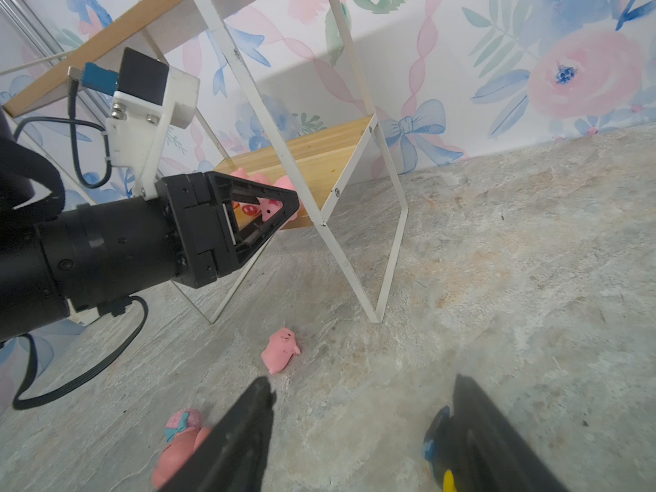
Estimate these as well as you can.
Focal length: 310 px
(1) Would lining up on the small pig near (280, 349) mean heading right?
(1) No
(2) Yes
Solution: 1
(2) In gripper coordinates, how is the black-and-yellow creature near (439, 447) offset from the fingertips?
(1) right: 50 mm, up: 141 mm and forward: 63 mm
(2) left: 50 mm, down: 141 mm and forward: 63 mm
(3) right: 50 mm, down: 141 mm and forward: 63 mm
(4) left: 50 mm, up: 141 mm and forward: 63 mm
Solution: 3
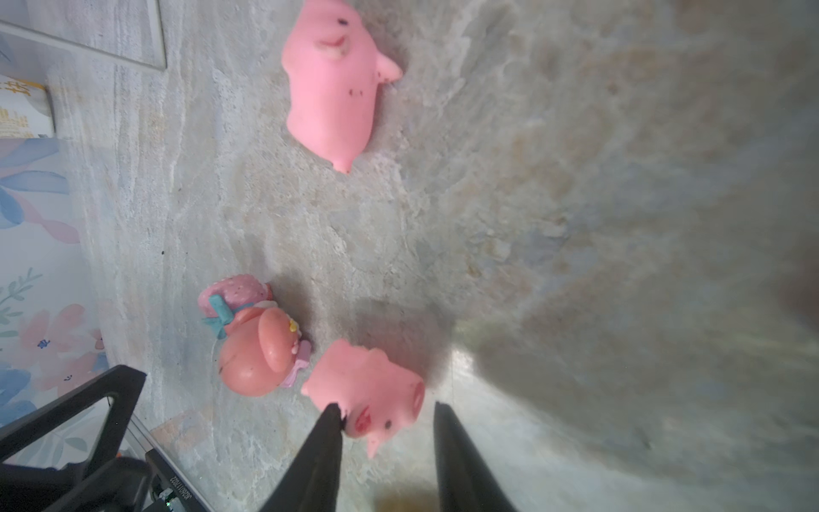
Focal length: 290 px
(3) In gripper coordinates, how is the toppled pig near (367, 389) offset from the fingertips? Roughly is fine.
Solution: left: 9 mm, up: 1 mm and forward: 10 mm
